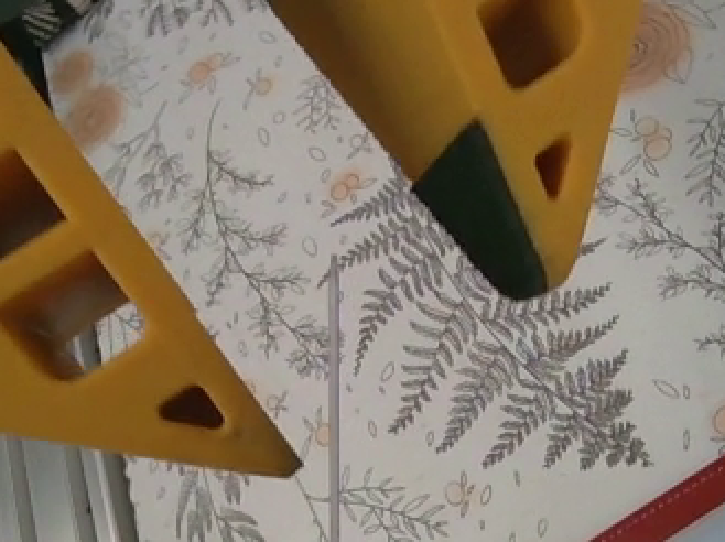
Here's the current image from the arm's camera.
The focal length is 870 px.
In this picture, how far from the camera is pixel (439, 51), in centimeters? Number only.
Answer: 9.2
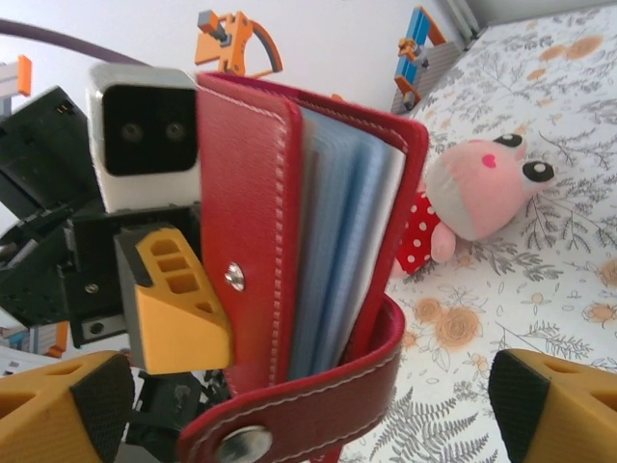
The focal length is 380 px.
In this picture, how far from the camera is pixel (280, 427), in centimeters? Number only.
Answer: 8.1
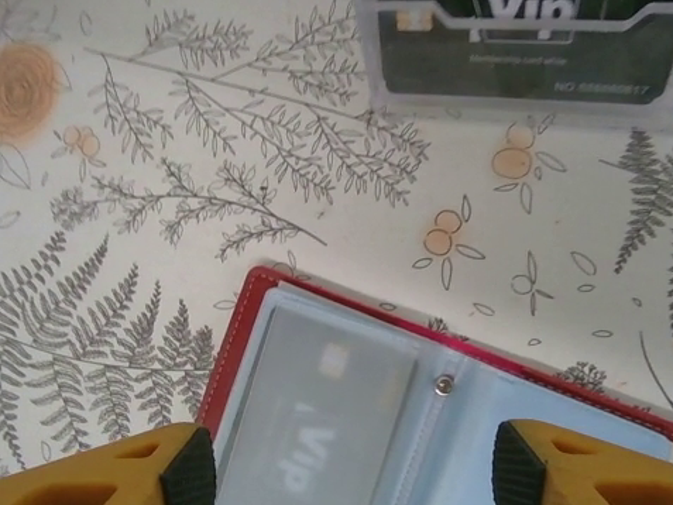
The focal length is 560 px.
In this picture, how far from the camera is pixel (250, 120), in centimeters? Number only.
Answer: 21.7
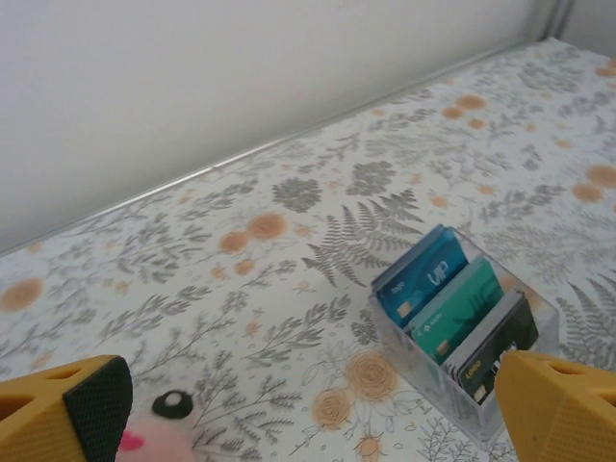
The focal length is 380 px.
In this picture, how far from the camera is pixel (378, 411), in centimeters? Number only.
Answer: 28.5
